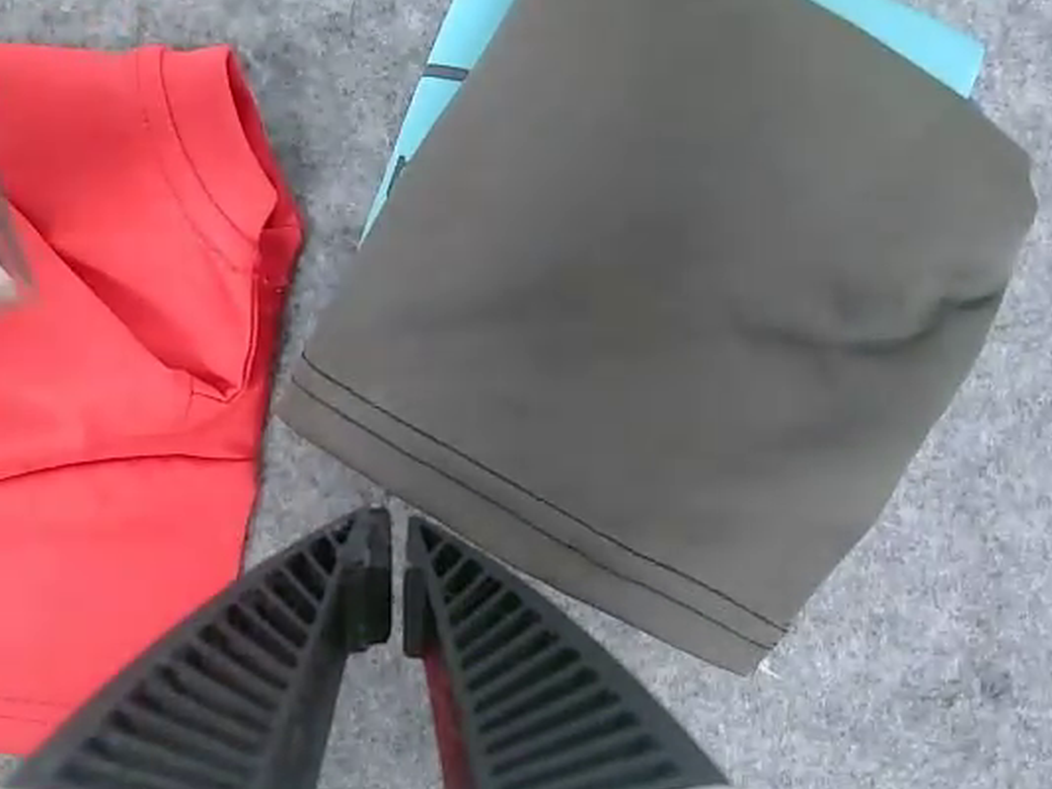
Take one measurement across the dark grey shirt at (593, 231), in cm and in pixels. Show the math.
Actual size ≈ 16.8 cm
Endpoints: (399, 138), (949, 403)
Apparent size = sqrt((949 - 399)^2 + (403 - 138)^2) = 611 px
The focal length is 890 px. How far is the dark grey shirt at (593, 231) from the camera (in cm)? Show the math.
Distance from the camera = focal length * actual size / apparent size = 890 * 16.8 / 611 = 24.5 cm
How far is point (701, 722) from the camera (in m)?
0.30
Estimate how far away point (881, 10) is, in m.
0.25
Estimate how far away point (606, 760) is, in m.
0.09
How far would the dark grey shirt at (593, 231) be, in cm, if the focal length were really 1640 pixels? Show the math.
Distance from the camera = focal length * actual size / apparent size = 1640 * 16.8 / 611 = 45.1 cm
